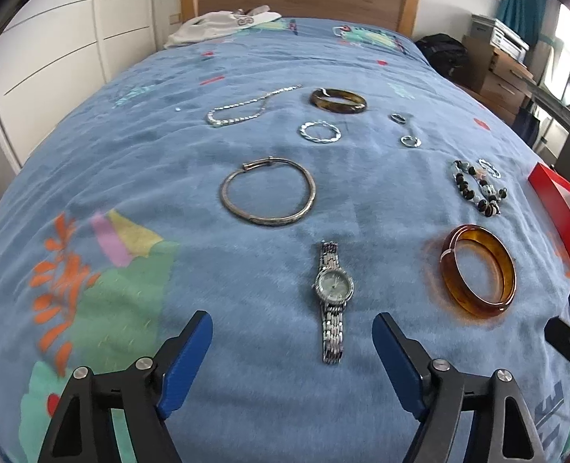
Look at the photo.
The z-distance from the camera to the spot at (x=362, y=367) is 0.107 m.
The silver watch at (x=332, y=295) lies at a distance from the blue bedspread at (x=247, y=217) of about 0.076 m.
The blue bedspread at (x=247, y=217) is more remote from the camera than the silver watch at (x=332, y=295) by 0.032 m.
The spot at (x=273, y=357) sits 0.110 m from the camera.
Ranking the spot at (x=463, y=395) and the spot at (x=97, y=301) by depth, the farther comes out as the spot at (x=97, y=301).
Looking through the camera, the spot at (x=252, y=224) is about 0.161 m away.
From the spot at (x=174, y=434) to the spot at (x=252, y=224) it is 0.137 m.
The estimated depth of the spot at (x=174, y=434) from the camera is 0.080 m.
